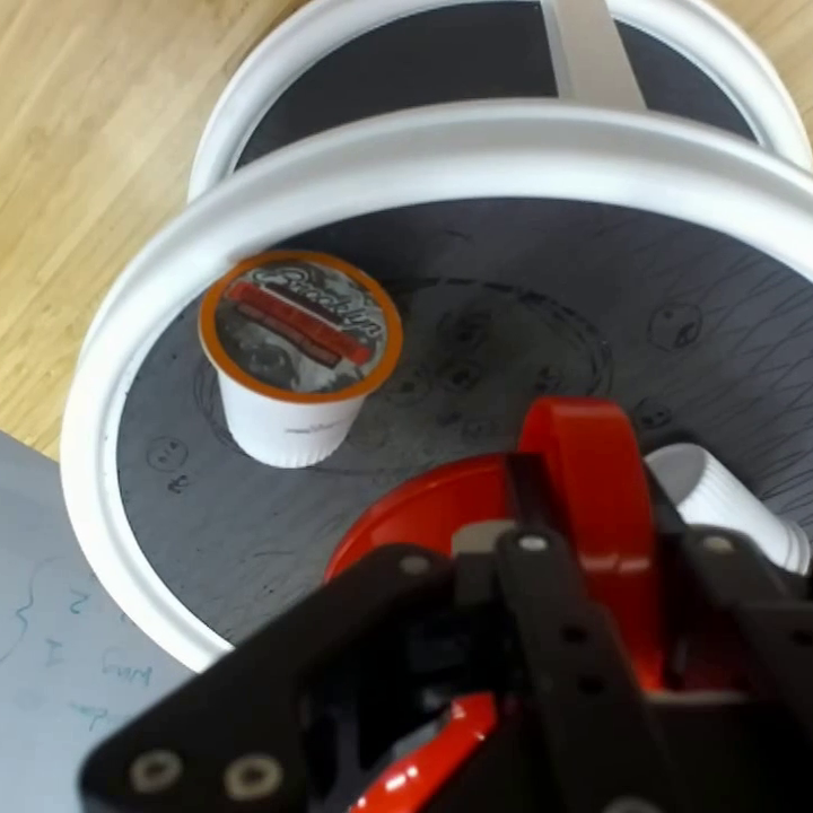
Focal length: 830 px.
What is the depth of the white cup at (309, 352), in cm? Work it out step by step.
Actual span ≈ 4.7 cm
Opposite edges: (218, 381), (400, 324)
Span in pixels = √((400 - 218)² + (381 - 324)²) = 191 px
Depth = focal length × actual span / span in pixels = 830 × 4.7 / 191 = 20.4 cm
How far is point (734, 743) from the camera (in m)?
0.089
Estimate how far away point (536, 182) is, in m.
0.191
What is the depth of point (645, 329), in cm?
22.8
